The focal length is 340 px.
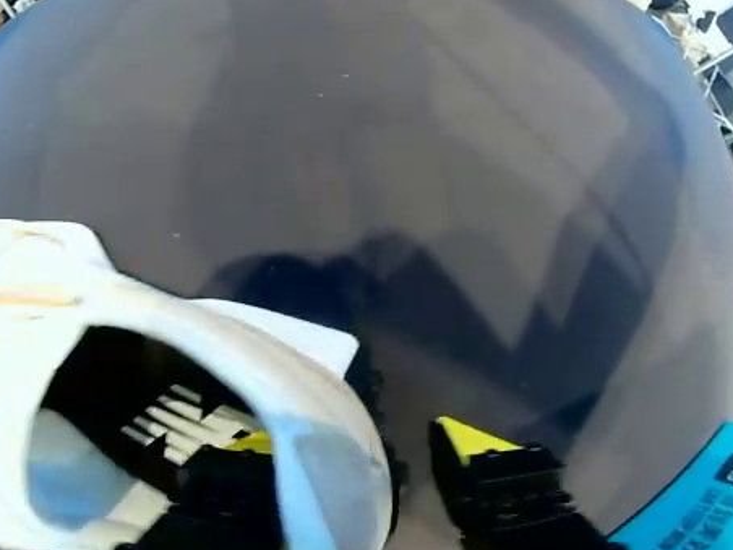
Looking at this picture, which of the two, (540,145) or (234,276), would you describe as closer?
(234,276)

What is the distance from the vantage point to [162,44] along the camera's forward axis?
0.527 ft

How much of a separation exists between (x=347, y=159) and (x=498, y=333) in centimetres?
12.0

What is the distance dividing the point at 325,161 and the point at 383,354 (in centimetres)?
10.0

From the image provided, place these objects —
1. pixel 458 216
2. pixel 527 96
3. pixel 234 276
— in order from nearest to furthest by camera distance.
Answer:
pixel 234 276 → pixel 458 216 → pixel 527 96

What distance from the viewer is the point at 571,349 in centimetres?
17.7

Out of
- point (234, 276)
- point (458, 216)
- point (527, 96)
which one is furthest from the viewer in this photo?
point (527, 96)

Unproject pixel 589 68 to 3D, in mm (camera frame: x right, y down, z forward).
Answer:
(202, -192, 222)

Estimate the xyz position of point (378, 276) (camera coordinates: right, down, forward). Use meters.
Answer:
(0.006, 0.001, 0.163)

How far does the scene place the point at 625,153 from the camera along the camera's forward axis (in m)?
0.212

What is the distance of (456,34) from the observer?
196mm

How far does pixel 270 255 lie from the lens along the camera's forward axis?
0.513ft

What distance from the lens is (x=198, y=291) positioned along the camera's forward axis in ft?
0.487

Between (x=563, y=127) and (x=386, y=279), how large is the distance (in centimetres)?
17.4

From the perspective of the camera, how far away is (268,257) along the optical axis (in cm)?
15.6

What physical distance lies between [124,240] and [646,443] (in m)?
0.383

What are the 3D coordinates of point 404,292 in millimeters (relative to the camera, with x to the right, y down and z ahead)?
(18, 9, 164)

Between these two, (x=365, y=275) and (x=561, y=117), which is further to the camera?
(x=561, y=117)

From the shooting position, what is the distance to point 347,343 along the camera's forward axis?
14.5 cm

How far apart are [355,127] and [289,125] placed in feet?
0.116

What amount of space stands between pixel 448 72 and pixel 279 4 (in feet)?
0.417

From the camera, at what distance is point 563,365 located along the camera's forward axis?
17.5 cm

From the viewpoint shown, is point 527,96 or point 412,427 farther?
point 527,96
